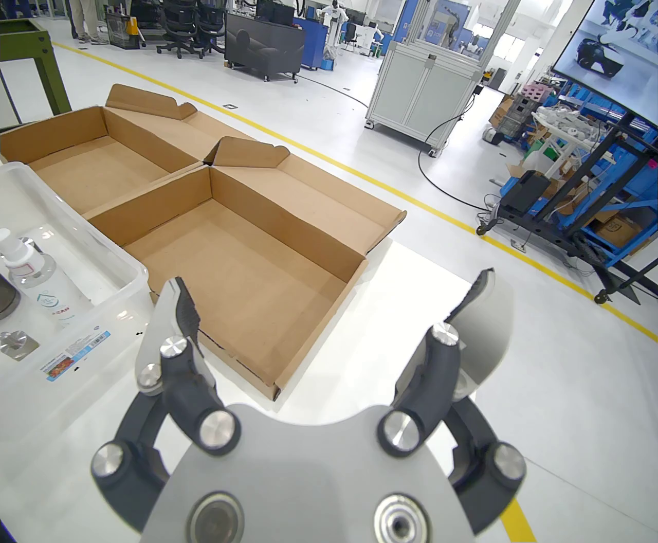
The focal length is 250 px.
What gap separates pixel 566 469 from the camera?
839 mm

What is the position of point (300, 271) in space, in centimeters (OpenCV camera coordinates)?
(-3.6, 1.7, 41.0)

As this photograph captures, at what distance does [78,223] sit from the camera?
0.874ft

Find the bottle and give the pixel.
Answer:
(31,273)

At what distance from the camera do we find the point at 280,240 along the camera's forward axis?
0.441 m

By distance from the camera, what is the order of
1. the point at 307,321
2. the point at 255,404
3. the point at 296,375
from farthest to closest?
1. the point at 307,321
2. the point at 296,375
3. the point at 255,404

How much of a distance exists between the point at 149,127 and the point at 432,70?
2.719m

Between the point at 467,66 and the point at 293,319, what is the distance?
112.11 inches

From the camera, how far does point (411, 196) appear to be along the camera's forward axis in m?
1.955

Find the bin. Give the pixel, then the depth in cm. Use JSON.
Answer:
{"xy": [103, 247], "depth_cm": 26.4}

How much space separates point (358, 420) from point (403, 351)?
33.0 centimetres

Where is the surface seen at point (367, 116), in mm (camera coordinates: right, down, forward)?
(516, -1646, 2740)

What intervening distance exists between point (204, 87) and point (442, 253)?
9.704 feet

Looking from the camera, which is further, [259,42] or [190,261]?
[259,42]

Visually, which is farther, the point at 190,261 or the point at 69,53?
the point at 69,53

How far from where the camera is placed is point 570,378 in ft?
3.678

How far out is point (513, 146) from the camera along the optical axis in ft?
12.304

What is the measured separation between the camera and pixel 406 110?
249.7 cm

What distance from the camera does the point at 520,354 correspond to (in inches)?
45.63
